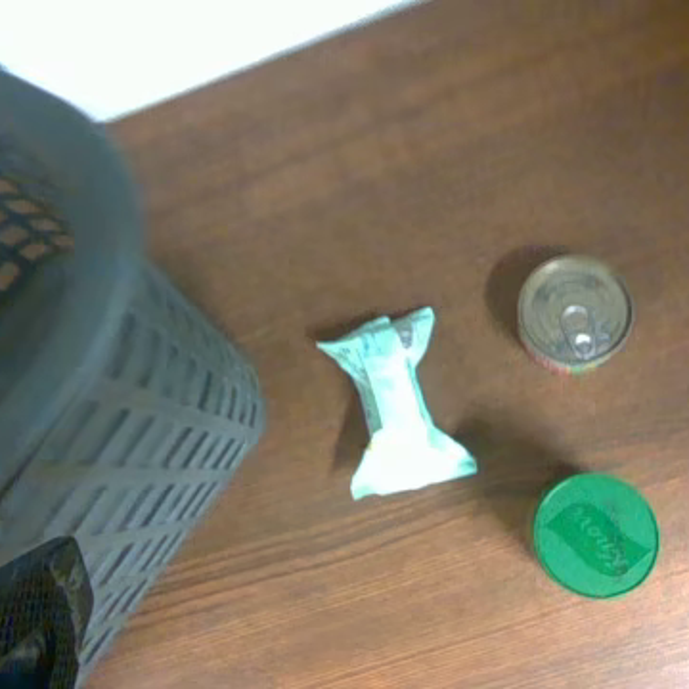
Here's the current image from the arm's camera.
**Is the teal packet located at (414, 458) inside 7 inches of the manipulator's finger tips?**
no

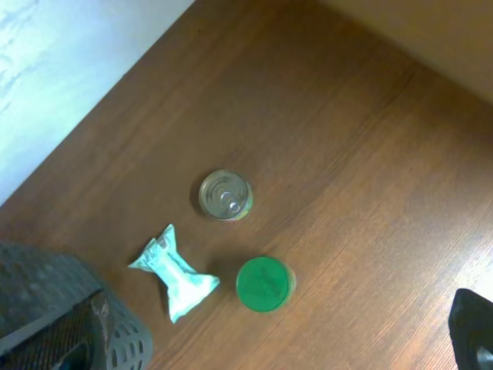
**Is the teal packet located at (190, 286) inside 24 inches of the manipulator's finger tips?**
yes

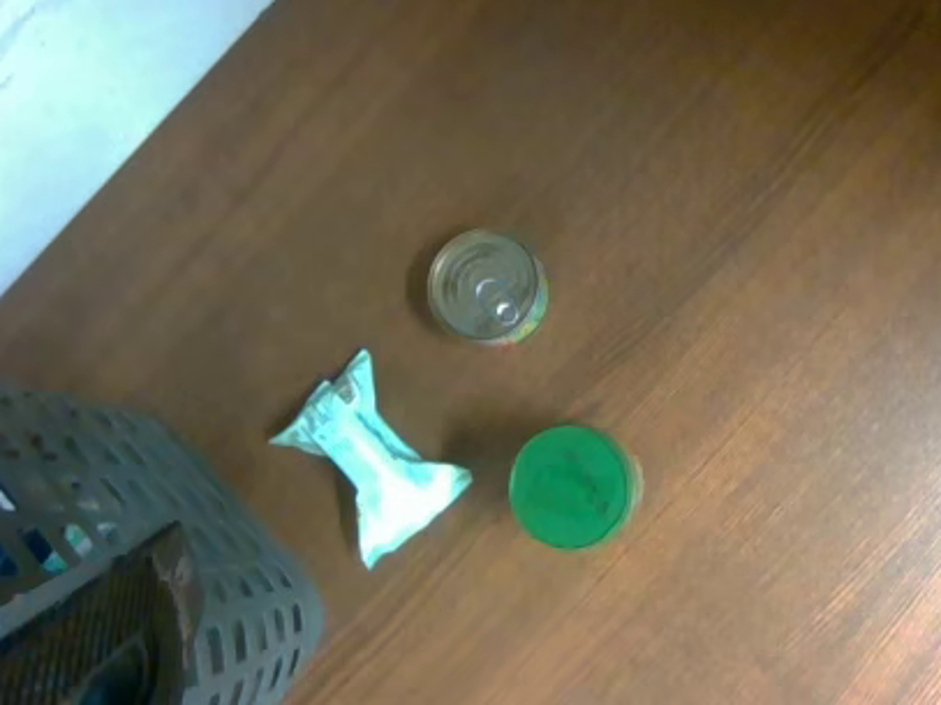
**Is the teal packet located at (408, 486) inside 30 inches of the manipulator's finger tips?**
yes

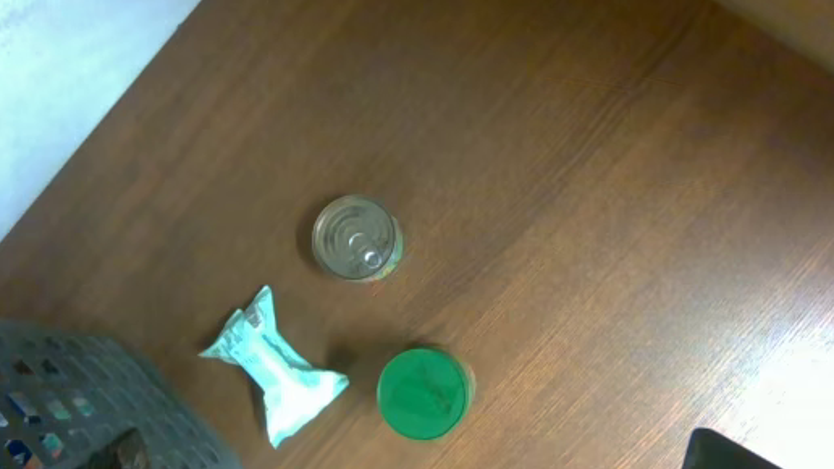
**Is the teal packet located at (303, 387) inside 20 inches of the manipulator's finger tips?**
yes

